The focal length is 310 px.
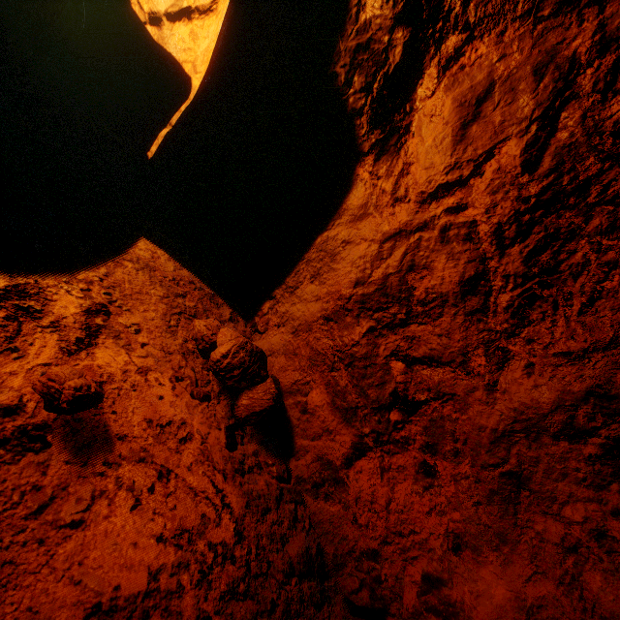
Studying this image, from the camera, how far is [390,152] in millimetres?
1580

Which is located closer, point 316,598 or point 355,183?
point 316,598

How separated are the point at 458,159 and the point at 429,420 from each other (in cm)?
117

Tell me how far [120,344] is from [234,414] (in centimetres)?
59

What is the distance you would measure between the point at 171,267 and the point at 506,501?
6.39ft

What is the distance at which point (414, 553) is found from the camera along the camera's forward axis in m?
1.21

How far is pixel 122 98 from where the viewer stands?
8.07 feet

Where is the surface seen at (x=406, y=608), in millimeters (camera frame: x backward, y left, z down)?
(-1145, -356, 1103)

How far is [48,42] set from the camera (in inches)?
83.1

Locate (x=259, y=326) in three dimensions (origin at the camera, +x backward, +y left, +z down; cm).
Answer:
(-201, 33, 11)

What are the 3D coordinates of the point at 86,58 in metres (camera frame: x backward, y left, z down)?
(-2.43, 1.75, -1.97)

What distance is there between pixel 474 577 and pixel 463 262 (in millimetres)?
1202

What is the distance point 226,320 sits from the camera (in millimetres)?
1920

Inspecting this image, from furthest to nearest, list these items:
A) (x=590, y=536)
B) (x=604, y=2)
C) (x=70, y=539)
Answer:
1. (x=604, y=2)
2. (x=590, y=536)
3. (x=70, y=539)

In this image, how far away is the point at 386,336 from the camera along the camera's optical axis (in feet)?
4.85

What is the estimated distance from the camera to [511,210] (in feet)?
4.33

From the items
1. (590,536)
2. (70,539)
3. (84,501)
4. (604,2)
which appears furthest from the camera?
(604,2)

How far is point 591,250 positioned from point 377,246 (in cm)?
84

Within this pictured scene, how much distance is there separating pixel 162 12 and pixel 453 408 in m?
3.17

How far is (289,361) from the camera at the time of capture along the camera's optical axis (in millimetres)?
1740

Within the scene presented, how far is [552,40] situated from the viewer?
121 centimetres

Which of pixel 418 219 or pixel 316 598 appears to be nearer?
pixel 316 598
